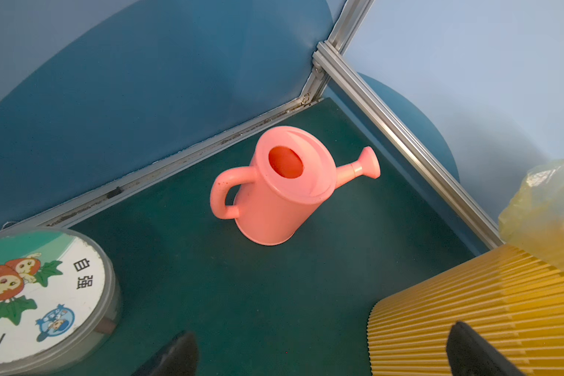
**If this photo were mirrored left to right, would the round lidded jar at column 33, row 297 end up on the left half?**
No.

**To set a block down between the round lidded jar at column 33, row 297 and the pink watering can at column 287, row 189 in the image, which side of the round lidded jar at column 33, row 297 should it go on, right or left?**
Right.

